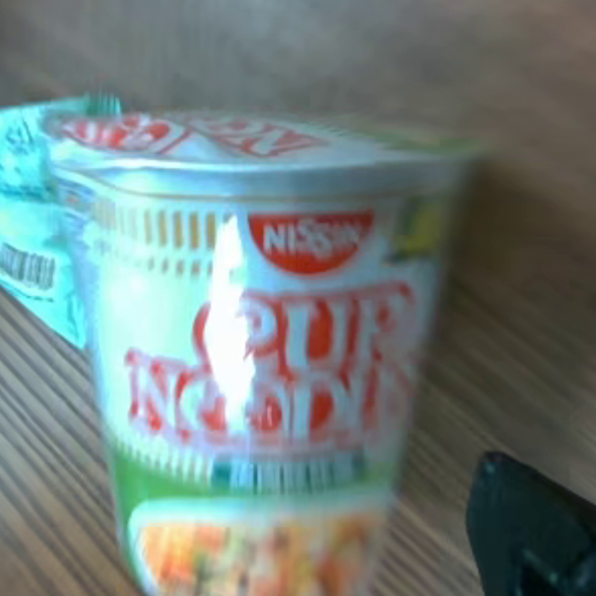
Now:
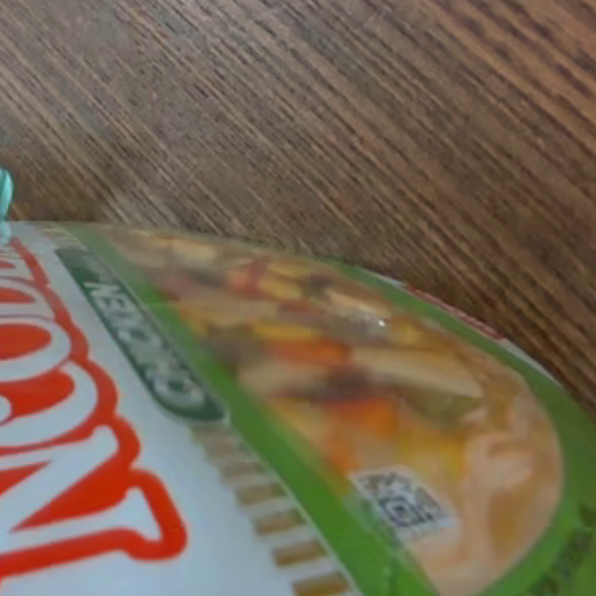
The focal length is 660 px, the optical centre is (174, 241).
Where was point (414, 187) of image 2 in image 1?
[348, 59]
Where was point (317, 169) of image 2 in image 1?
[292, 63]
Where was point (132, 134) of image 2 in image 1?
[184, 72]
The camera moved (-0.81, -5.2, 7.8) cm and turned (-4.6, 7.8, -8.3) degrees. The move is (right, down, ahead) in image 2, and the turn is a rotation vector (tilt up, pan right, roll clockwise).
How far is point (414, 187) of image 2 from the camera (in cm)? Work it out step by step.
In image 1: (348, 59)
Lens distortion: small
Corrected for the turn = (348, 59) rotated by (4.6, -7.8, 8.3) degrees = (286, 28)
Parallax in y = 28 − 187 = -159 px
Pixels from centre = 28 − 241 = -213 px
Depth = (focal length × move down − pixels from centre × move ahead) ÷ parallax = (660 × (-5.2) − (-213) × 7.8) ÷ (-159) = (-3432 − (-1661.4)) ÷ (-159) = -1770.6 ÷ (-159) = 11.1 cm
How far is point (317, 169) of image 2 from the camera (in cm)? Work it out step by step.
In image 1: (292, 63)
Lens distortion: small
Corrected for the turn = (292, 63) rotated by (4.6, -7.8, 8.3) degrees = (231, 21)
Parallax in y = 21 − 169 = -148 px
Pixels from centre = 21 − 241 = -220 px
Depth = (focal length × move down − pixels from centre × move ahead) ÷ parallax = (660 × (-5.2) − (-220) × 7.8) ÷ (-148) = (-3432 − (-1716)) ÷ (-148) = -1716 ÷ (-148) = 11.6 cm
